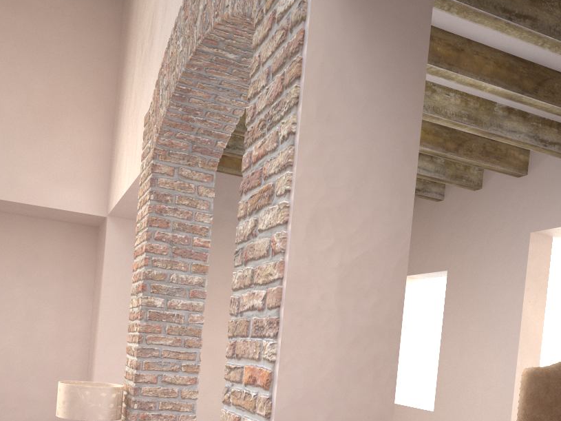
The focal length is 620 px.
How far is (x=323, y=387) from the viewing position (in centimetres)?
170

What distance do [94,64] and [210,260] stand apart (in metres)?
2.01

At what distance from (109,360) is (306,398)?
4.47 metres

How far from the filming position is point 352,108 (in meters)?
1.88

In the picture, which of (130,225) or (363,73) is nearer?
(363,73)

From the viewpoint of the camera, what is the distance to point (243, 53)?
10.2 ft

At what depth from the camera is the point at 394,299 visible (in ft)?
6.02

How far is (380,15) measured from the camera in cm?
196

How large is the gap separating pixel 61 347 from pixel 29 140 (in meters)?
1.99

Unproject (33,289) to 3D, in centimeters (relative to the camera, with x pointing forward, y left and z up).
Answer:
(632, 247, -78)

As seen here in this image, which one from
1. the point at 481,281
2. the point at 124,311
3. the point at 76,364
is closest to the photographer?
the point at 481,281

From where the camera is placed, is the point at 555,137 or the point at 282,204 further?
the point at 555,137

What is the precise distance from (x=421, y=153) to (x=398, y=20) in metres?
3.53

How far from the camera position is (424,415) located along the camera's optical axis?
18.5ft

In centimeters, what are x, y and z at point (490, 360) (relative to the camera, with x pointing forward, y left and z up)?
(499, -174, -120)

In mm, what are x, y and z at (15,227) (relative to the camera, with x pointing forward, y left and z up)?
(6373, 2595, -176)

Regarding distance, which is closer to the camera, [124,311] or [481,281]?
[481,281]

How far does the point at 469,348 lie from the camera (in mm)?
5268

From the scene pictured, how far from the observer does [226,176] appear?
21.5ft

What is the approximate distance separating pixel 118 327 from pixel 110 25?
108 inches

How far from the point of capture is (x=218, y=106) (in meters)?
3.63

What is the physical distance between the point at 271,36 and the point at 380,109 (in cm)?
45

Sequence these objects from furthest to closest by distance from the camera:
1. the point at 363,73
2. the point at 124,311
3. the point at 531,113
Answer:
the point at 124,311
the point at 531,113
the point at 363,73
